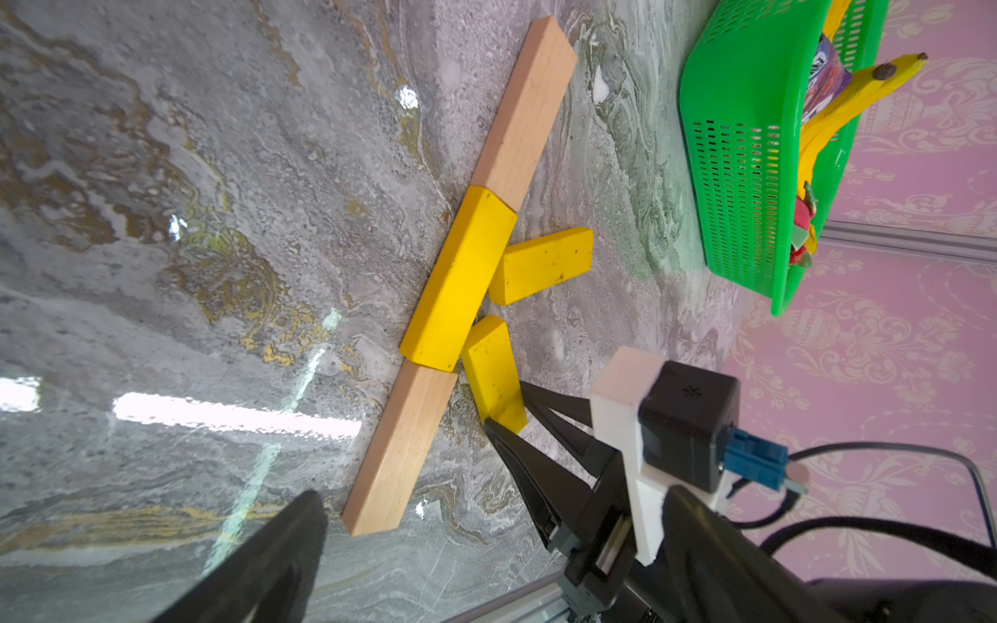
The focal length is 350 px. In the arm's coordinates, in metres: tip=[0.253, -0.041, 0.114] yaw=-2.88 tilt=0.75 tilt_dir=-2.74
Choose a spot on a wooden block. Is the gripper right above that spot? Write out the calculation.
Wooden block: pixel (423, 386)
Going straight down, the gripper lands at: (347, 357)
Gap right in the image ≈ 0.032 m
Gap up in the image ≈ -0.022 m
Image right, in the arm's axes = (cos(yaw), sin(yaw)) = (cos(-2.88), sin(-2.88)) = (-0.966, -0.259)
Image up, in the arm's axes = (-sin(yaw), cos(yaw)) = (0.259, -0.966)
Move = gap right × image right + gap up × image up = 0.032 × (-0.966, -0.259) + (-0.022) × (0.259, -0.966) = (-0.037, 0.013) m
Target = tip + move = (0.253, -0.041) + (-0.037, 0.013) = (0.216, -0.028) m
Distance to move = √((-0.037)² + 0.013²) = 0.039 m
Lined up (within 0.02 m)? 0.039 ≥ 0.02, so no
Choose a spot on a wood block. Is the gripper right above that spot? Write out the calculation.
Wood block: pixel (486, 355)
Going straight down, the gripper lands at: (347, 357)
Gap right in the image ≈ 0.075 m
Gap up in the image ≈ -0.021 m
Image right, in the arm's axes = (cos(yaw), sin(yaw)) = (cos(-2.88), sin(-2.88)) = (-0.966, -0.259)
Image up, in the arm's axes = (-sin(yaw), cos(yaw)) = (0.259, -0.966)
Move = gap right × image right + gap up × image up = 0.075 × (-0.966, -0.259) + (-0.021) × (0.259, -0.966) = (-0.078, 0.001) m
Target = tip + move = (0.253, -0.041) + (-0.078, 0.001) = (0.175, -0.040) m
Distance to move = √((-0.078)² + 0.001²) = 0.078 m
Lined up (within 0.02 m)? 0.078 ≥ 0.02, so no
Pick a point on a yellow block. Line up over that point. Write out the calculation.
Yellow block: pixel (479, 234)
Going straight down, the gripper lands at: (347, 357)
Gap right in the image ≈ 0.071 m
Gap up in the image ≈ 0.048 m
Image right, in the arm's axes = (cos(yaw), sin(yaw)) = (cos(-2.88), sin(-2.88)) = (-0.966, -0.259)
Image up, in the arm's axes = (-sin(yaw), cos(yaw)) = (0.259, -0.966)
Move = gap right × image right + gap up × image up = 0.071 × (-0.966, -0.259) + 0.048 × (0.259, -0.966) = (-0.056, -0.065) m
Target = tip + move = (0.253, -0.041) + (-0.056, -0.065) = (0.197, -0.106) m
Distance to move = √((-0.056)² + (-0.065)²) = 0.086 m
Lined up already (within 0.02 m)? 0.086 ≥ 0.02, so no
